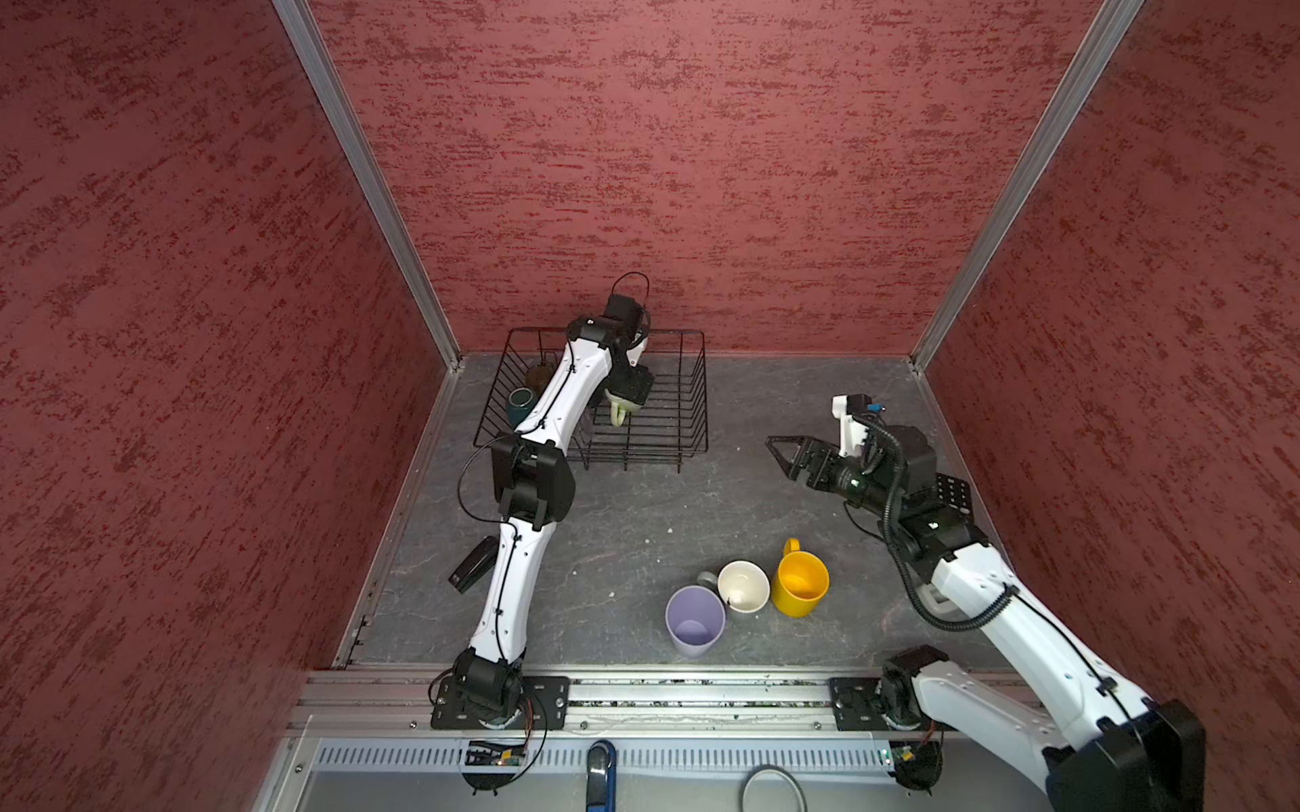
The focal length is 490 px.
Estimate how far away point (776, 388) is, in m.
1.178
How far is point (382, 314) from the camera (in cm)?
97.9
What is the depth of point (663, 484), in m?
1.007
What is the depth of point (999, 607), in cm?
46.4
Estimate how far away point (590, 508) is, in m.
0.971
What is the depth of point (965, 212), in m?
0.982
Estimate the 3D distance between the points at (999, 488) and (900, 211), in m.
0.593
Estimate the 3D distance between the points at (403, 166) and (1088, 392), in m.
1.241
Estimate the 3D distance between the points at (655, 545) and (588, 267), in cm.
60.1
